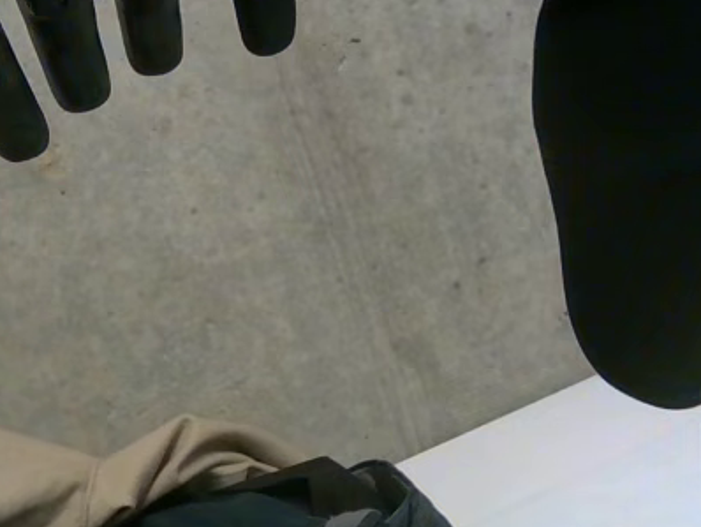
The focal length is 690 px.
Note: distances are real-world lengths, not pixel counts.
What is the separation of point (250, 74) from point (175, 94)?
0.253ft

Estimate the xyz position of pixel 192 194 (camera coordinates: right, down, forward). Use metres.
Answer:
(-0.153, -0.067, 0.663)

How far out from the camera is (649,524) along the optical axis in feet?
1.599

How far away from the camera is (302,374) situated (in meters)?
0.699

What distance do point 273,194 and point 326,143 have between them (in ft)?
0.247

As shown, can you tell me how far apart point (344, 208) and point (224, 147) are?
0.135 metres

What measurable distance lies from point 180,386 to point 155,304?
8.5 centimetres

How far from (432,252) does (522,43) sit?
0.246 m

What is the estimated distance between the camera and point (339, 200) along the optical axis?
2.322ft

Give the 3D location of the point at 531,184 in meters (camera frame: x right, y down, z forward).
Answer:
(0.193, -0.085, 0.774)

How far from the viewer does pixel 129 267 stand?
64.4 centimetres

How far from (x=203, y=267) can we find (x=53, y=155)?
0.571 ft

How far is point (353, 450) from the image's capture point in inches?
28.21

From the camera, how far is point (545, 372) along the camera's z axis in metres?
0.784

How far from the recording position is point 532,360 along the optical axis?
77.9 centimetres

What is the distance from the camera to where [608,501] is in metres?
0.532

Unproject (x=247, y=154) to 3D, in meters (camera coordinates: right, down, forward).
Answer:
(-0.102, -0.107, 0.678)

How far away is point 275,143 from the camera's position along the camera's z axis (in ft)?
2.254
